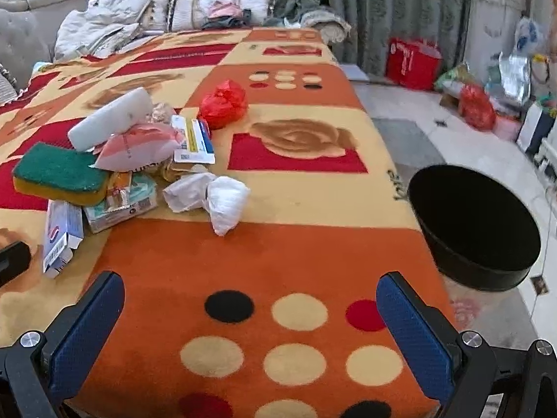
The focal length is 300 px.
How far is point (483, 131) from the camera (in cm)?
142.6
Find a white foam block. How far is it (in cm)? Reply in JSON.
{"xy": [112, 118], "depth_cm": 25.3}
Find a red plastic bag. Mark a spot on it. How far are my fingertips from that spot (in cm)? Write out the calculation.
Where the fingertips would meet: at (247, 272), depth ≈ 12.9 cm
Red plastic bag: at (224, 103), depth ≈ 40.4 cm
Ahead = object depth - fingertip depth = 40.4 - 12.9 = 27.5 cm
Right of the fingertips ≈ -2.9 cm
Down from the fingertips ≈ -15.5 cm
Total distance = sqrt(ahead^2 + right^2 + down^2) = sqrt(27.5^2 + (-2.9)^2 + (-15.5)^2) = 31.7 cm
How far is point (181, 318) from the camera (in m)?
0.20
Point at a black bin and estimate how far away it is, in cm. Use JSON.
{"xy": [473, 228], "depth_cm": 36.1}
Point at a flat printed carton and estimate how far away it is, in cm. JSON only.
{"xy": [60, 233], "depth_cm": 23.2}
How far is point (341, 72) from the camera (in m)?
0.64
